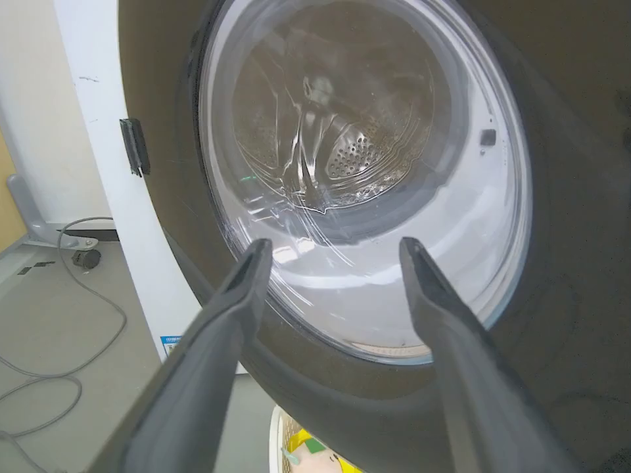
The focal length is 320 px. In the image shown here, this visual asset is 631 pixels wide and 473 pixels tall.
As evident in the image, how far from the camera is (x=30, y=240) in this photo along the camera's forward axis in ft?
3.098

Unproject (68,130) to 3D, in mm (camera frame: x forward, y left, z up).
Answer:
(869, 654, 281)

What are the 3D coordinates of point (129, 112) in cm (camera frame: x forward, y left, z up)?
(33.8, 19.2, 12.8)

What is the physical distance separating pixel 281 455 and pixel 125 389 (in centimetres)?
39.9

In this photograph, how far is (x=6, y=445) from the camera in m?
0.541

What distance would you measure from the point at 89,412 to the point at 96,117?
0.525 m

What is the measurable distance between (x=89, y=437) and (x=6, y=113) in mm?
822

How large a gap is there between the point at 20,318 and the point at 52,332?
11.3 centimetres

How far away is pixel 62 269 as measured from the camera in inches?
37.15

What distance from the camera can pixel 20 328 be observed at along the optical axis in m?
0.759

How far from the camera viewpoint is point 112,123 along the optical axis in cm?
37.2

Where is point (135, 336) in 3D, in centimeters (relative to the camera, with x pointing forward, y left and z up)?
(73.8, 39.8, -22.1)

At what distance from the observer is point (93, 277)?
0.914 m

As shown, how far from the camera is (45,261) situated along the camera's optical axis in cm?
96.9

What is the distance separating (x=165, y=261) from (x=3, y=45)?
765 millimetres

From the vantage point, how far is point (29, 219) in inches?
36.42

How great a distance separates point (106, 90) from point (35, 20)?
2.143ft

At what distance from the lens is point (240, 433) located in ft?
1.813
